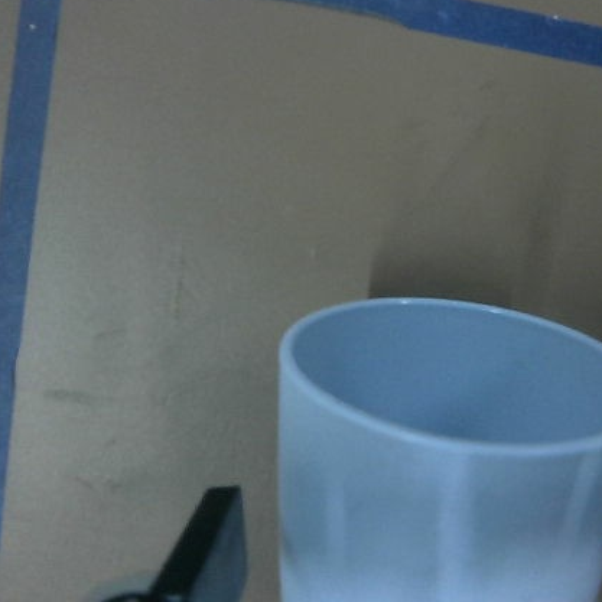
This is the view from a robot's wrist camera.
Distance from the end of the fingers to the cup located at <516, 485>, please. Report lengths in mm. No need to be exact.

50 mm

